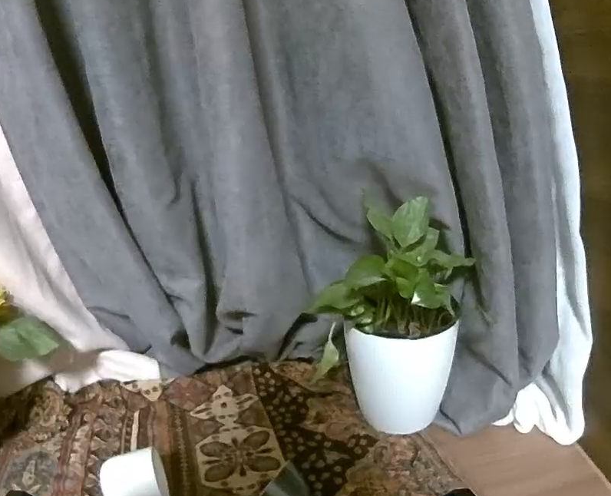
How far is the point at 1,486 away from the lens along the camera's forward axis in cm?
46.1

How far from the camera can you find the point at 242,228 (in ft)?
1.75

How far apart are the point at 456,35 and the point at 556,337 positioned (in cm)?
35.9

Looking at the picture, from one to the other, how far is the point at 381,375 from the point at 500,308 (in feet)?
0.51

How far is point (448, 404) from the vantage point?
569 millimetres

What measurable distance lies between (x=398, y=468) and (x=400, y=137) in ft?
1.22

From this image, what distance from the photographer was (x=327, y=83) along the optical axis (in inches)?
21.04

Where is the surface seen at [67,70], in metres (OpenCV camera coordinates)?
(-0.274, -0.233, 0.498)

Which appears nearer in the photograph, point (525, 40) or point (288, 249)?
point (525, 40)

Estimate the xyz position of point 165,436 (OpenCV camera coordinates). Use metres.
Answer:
(-0.184, 0.246, 0.569)

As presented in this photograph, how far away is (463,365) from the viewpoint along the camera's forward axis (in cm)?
56.5

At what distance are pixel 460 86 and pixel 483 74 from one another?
1.67 inches

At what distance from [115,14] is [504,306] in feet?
1.77

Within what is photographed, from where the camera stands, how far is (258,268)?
1.835ft

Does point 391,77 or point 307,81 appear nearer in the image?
point 391,77

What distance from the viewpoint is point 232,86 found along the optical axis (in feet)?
1.60

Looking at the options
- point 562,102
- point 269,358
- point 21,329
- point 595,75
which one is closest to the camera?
point 595,75

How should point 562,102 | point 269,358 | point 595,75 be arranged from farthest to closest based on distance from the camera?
point 269,358
point 562,102
point 595,75

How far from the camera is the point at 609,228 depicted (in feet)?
1.51

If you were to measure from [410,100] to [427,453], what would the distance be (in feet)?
1.33

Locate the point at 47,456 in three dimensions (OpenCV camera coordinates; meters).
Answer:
(-0.348, 0.271, 0.524)

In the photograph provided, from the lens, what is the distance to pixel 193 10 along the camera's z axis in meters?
0.47

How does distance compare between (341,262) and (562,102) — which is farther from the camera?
(341,262)
